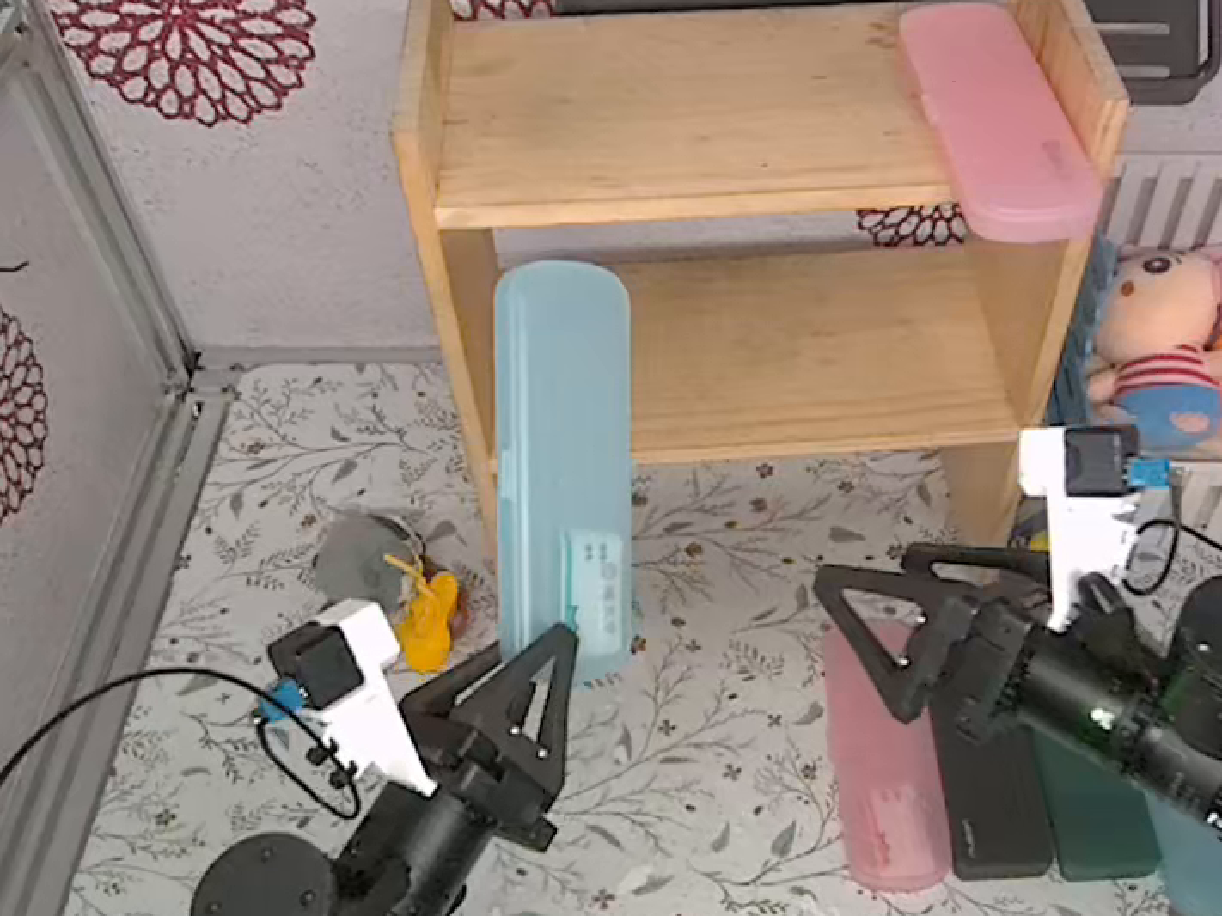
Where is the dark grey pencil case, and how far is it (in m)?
(995, 772), 0.943 m
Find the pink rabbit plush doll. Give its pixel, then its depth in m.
(1164, 311), 1.070 m
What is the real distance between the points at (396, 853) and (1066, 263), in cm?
51.0
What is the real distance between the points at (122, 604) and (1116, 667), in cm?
86.1
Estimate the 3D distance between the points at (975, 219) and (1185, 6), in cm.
38.1
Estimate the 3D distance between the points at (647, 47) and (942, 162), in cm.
22.2
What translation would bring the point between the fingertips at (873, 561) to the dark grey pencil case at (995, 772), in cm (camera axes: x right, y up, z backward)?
12.6, -17.6, -30.3
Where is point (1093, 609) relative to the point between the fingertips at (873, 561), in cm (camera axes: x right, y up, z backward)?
9.6, -1.9, 4.9
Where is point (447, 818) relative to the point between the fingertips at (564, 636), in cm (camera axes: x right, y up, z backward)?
-4.6, -7.6, 6.7
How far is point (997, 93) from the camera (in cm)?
77.0
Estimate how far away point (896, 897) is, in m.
0.899
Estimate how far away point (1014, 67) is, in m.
0.782
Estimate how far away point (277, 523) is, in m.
1.119
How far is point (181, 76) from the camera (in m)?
1.055
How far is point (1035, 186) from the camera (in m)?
0.706
